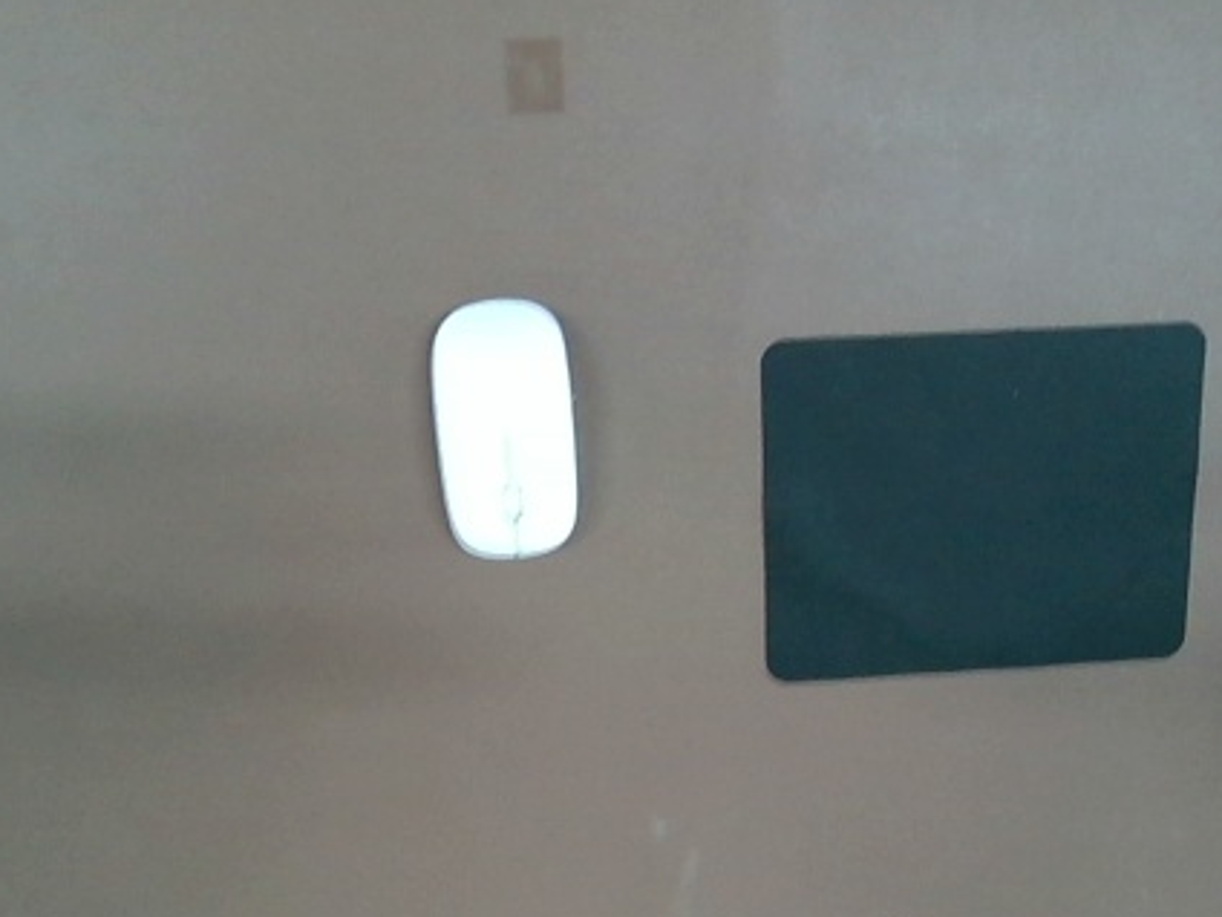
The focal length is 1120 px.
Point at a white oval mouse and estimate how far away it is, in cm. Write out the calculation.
Location: (500, 347)
Edges: (495, 300), (514, 559)
Apparent span = √((514 - 495)² + (559 - 300)²) = 260 px
True span ≈ 11.5 cm
Distance from the camera = focal length × true span / apparent span = 1120 × 11.5 / 260 = 49.5 cm
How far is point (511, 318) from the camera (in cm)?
48.8
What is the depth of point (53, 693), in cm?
51.9
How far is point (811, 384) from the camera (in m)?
0.508
